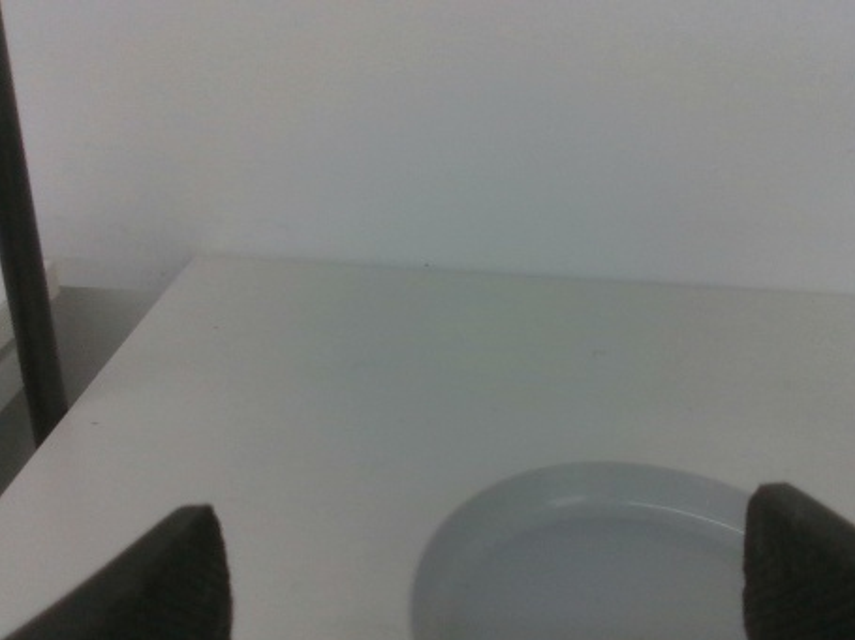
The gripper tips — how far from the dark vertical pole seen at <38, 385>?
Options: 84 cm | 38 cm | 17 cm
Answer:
38 cm
